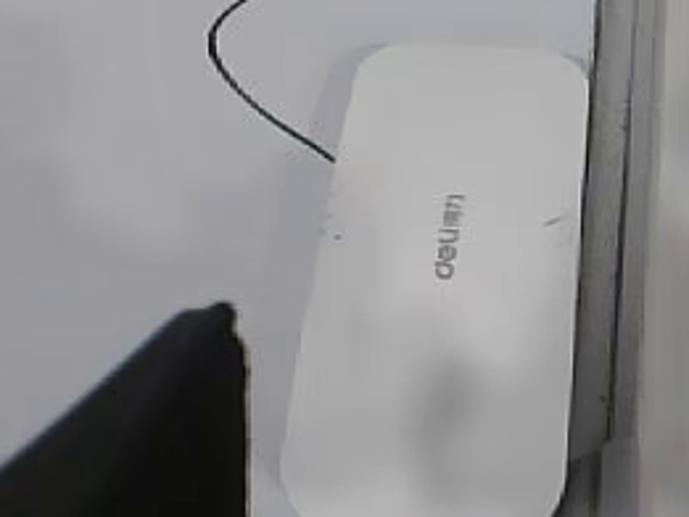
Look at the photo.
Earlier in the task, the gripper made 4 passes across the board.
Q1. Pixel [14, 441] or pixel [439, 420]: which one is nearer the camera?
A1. pixel [439, 420]

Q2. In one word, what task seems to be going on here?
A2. Erasing

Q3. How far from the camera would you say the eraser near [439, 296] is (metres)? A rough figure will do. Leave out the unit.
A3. 0.30

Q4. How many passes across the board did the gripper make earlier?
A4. The gripper made 4 passes across the board.

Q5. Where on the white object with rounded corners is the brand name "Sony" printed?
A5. It says "deli", not "Sony".

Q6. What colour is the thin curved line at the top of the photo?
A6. The thin curved line is black.

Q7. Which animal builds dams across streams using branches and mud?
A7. The beaver

